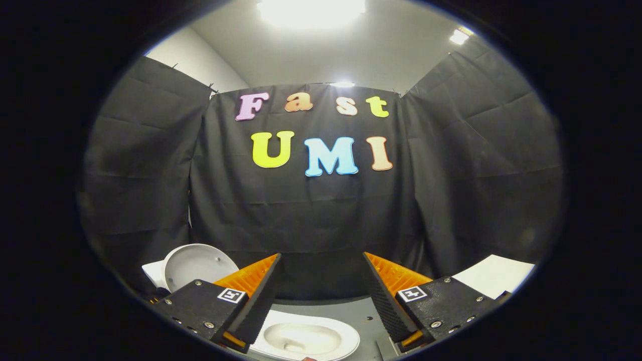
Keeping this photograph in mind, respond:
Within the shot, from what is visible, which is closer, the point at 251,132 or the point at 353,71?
the point at 251,132

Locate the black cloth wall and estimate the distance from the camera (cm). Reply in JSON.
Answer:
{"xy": [301, 221], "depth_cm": 101.3}

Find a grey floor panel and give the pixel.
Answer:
(345,310)

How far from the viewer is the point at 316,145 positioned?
1.129 meters

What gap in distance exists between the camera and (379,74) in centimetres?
220.4

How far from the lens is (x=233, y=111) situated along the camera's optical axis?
43.95 inches

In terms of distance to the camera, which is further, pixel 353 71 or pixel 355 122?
pixel 353 71

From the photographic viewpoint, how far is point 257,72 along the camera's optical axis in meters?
2.167

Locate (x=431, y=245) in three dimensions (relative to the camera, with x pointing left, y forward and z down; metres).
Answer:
(-0.644, 0.795, 0.408)

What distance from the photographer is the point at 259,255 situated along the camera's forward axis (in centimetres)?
96.3

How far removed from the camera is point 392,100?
4.289ft

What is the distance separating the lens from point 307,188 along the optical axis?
1056 millimetres

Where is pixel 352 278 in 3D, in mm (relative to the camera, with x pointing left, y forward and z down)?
(-196, 1004, 755)

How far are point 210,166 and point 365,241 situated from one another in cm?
125.7

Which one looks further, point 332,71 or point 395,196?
point 332,71

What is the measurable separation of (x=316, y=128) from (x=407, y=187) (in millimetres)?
838

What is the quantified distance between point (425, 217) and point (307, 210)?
75.7 centimetres

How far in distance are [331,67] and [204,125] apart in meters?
2.455

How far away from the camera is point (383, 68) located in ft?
6.672
